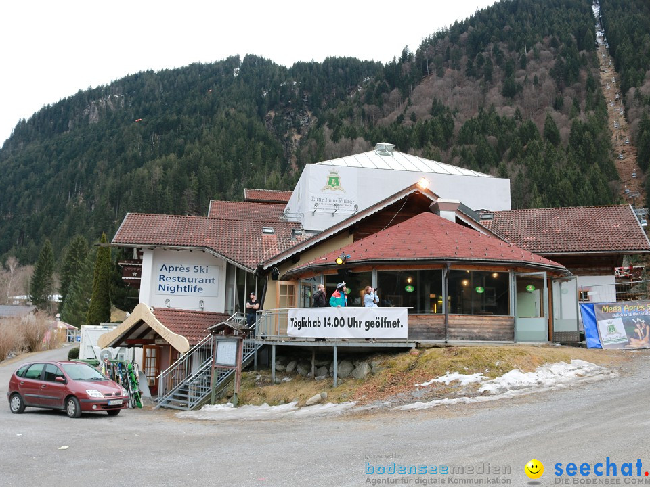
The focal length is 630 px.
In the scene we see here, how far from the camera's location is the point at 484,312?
1959cm

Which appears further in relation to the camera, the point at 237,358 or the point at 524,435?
the point at 237,358

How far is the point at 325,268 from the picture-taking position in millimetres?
21174

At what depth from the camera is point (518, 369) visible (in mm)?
16244

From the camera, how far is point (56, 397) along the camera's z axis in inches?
702

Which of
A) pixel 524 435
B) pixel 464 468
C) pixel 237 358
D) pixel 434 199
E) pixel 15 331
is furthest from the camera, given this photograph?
pixel 15 331

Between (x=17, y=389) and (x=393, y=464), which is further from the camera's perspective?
(x=17, y=389)

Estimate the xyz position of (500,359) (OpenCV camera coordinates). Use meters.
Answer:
(4.60, 3.05, 16.60)

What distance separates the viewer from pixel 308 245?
24.6 metres

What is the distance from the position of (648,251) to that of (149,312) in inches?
845

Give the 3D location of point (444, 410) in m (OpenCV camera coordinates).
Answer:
(2.67, 3.73, 14.09)

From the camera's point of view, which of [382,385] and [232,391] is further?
[232,391]

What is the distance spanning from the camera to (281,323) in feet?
72.5

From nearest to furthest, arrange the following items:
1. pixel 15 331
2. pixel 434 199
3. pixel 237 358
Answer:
pixel 237 358
pixel 434 199
pixel 15 331

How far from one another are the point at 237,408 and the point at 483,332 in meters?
7.78

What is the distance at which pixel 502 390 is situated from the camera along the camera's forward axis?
15186 millimetres

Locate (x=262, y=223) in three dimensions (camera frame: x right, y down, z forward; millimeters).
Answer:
(-3249, -1036, 32582)

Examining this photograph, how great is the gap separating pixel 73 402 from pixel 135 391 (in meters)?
3.82

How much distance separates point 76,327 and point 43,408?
2133 inches

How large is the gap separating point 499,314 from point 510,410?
22.5ft

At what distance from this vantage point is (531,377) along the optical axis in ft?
52.3

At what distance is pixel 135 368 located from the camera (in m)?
23.4

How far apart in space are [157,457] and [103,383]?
27.9 ft
